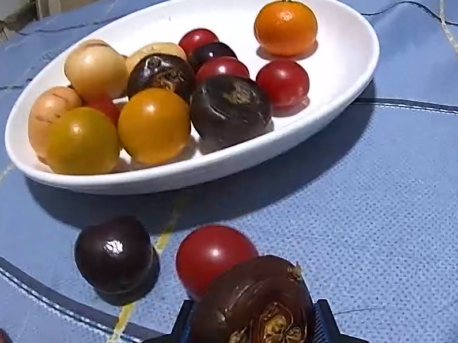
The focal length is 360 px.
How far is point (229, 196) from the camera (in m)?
0.170
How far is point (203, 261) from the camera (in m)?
0.120
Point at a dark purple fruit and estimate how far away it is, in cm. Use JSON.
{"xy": [156, 71], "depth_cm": 17.6}
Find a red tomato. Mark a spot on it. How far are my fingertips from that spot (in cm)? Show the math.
Where the fingertips would meet: pixel (260, 318), depth ≈ 12.9 cm
Red tomato: pixel (208, 250), depth ≈ 12.1 cm
Forward = object depth − fingertip depth = 12.1 − 12.9 = -0.8 cm
Right of the fingertips ≈ -1.8 cm
Down from the fingertips ≈ -2.6 cm
Straight-line distance = √(forward² + right² + down²) = √((-0.8)² + (-1.8)² + (-2.6)²) = 3.3 cm
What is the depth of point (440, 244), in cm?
13.9
